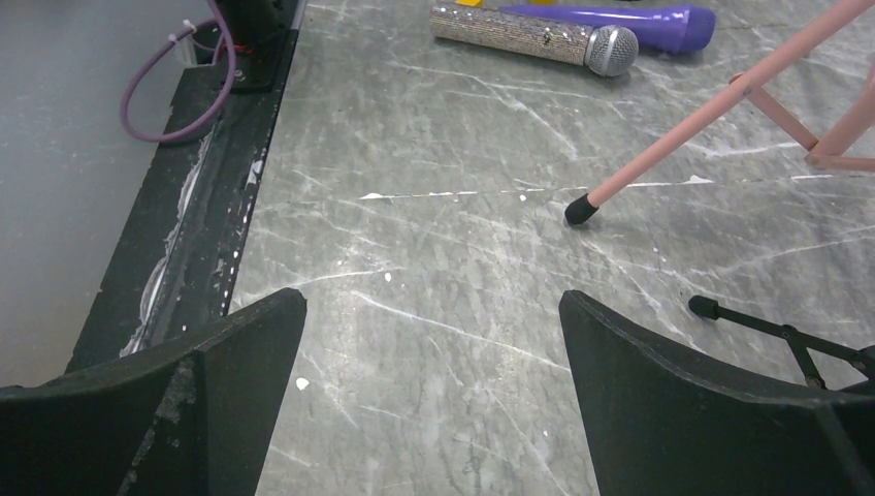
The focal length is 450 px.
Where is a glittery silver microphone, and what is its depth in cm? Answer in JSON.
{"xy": [600, 49], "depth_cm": 45.5}
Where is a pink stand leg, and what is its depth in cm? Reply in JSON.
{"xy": [581, 206], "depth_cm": 37.9}
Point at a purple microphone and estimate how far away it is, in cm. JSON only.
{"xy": [673, 30], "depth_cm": 47.0}
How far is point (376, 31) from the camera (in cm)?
55.7
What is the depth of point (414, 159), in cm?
44.5
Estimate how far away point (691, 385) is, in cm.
7.3
